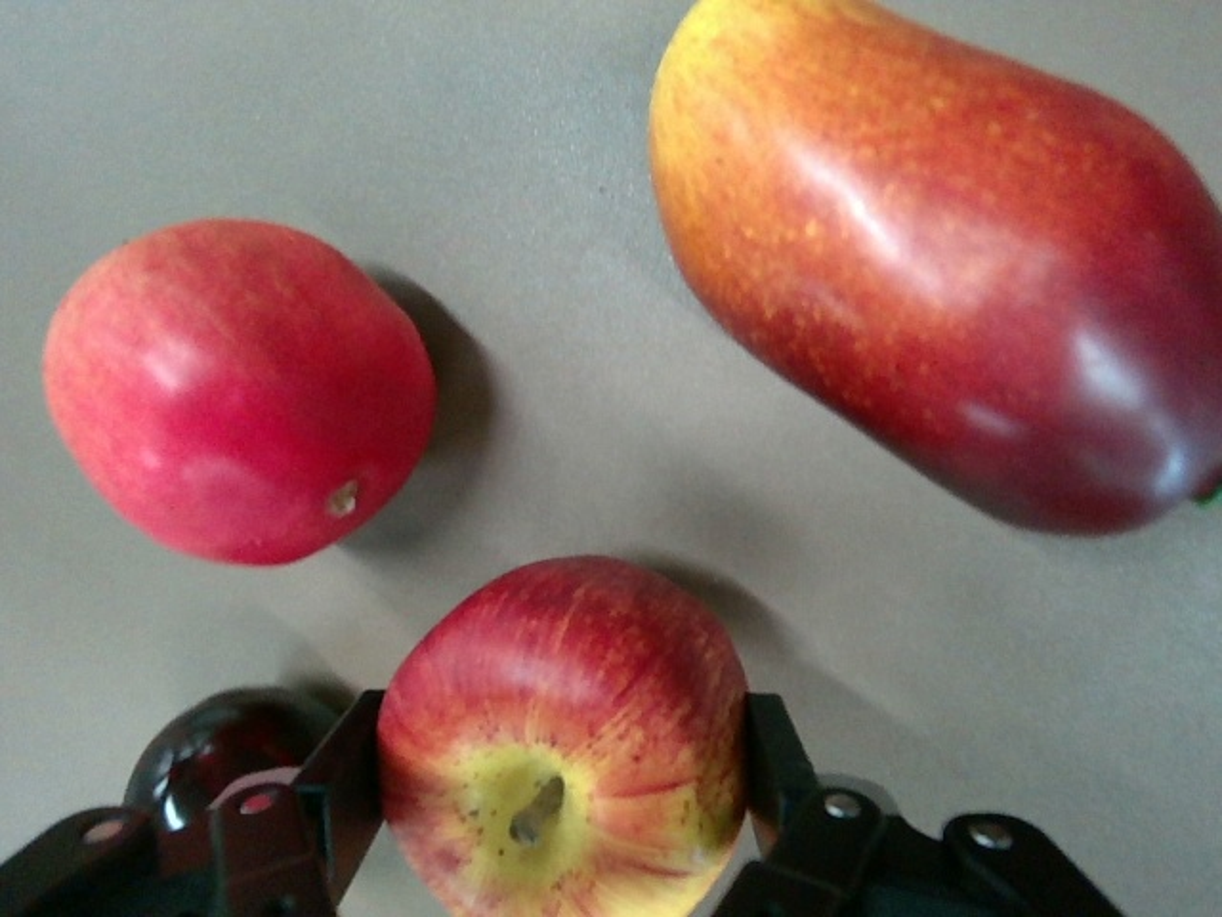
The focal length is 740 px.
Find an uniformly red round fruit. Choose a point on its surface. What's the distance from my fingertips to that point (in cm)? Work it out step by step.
Where the fingertips would meet: pixel (570, 746), depth ≈ 16.4 cm
Uniformly red round fruit: pixel (239, 390), depth ≈ 13.9 cm
Forward = object depth − fingertip depth = 13.9 − 16.4 = -2.5 cm
Right of the fingertips ≈ -6.1 cm
Down from the fingertips ≈ -7.7 cm
Distance = √(forward² + right² + down²) = √((-2.5)² + (-6.1)² + (-7.7)²) = 10.1 cm
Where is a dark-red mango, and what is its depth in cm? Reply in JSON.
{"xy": [946, 247], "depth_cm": 10.8}
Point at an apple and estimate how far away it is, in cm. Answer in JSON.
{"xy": [566, 747], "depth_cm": 12.3}
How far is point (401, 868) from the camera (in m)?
0.223
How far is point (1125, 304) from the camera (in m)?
0.103
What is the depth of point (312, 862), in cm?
9.1
